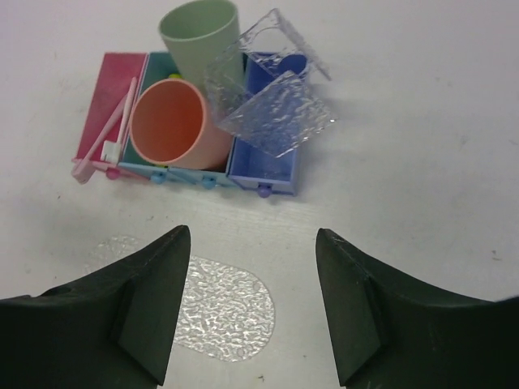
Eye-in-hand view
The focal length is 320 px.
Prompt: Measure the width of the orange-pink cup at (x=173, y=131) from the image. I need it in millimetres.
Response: 91 mm

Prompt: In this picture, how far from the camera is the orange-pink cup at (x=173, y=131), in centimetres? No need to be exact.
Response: 37 cm

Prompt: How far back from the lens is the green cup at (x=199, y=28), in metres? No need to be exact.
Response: 0.38 m

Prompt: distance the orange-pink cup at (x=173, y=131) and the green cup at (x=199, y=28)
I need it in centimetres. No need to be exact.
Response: 13 cm

